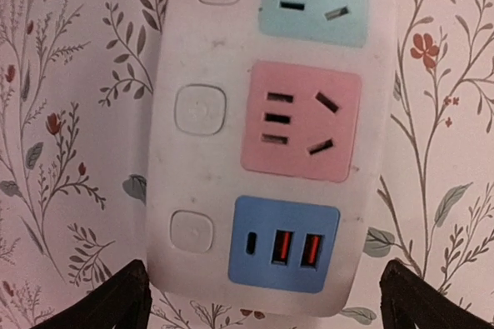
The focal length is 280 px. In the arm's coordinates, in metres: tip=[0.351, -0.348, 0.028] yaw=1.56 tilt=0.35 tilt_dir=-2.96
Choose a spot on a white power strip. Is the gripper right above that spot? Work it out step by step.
White power strip: pixel (276, 71)
Going straight down, the gripper lands at: (265, 281)
Gap right in the picture ≈ 0.003 m
Gap up in the picture ≈ 0.072 m
Picture right, in the arm's axes = (cos(yaw), sin(yaw)) = (cos(1.56), sin(1.56)) = (0.011, 1.000)
Picture up, in the arm's axes = (-sin(yaw), cos(yaw)) = (-1.000, 0.011)
Move = gap right * picture right + gap up * picture up = 0.003 * (0.011, 1.000) + 0.072 * (-1.000, 0.011) = (-0.072, 0.004) m
New position = tip + move = (0.351, -0.348) + (-0.072, 0.004) = (0.279, -0.344) m
Length of the move = sqrt((-0.072)^2 + 0.004^2) = 0.072 m
Lined up (within 0.02 m)? 0.072 >= 0.02, so no
